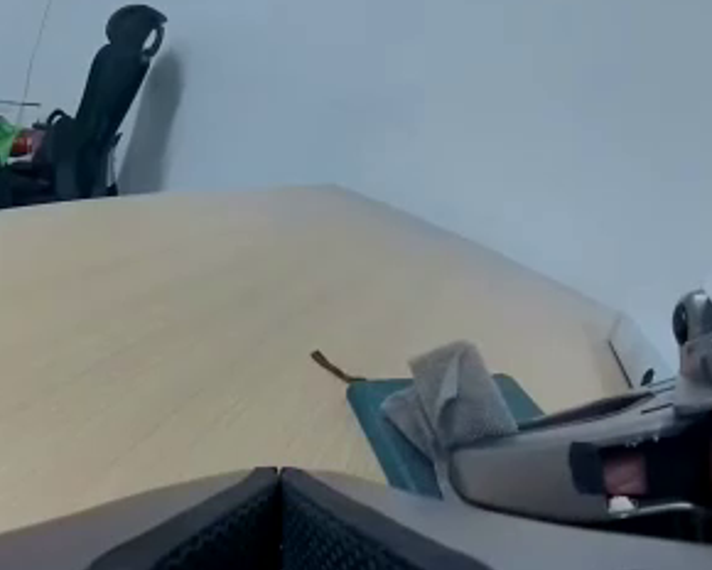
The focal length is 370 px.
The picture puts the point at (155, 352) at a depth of 212 millimeters.
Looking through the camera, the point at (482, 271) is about 693 millimeters away.
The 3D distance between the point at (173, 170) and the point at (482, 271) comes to 1212 millimeters.
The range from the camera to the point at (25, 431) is 124 millimeters.
